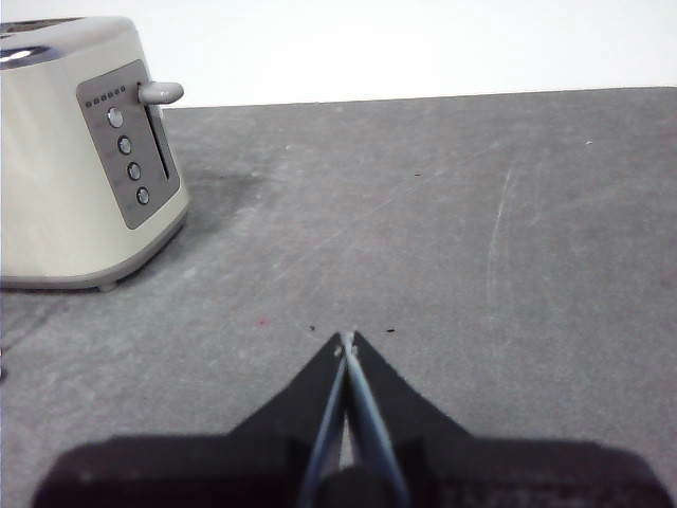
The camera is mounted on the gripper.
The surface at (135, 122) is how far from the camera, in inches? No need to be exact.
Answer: 14 inches
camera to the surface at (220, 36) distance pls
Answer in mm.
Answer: 717 millimeters
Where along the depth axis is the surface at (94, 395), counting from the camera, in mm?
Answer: 286 millimeters
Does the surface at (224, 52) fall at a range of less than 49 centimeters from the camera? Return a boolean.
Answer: false
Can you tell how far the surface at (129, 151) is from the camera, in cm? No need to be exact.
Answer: 35 centimeters
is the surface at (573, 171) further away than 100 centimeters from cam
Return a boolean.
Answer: false
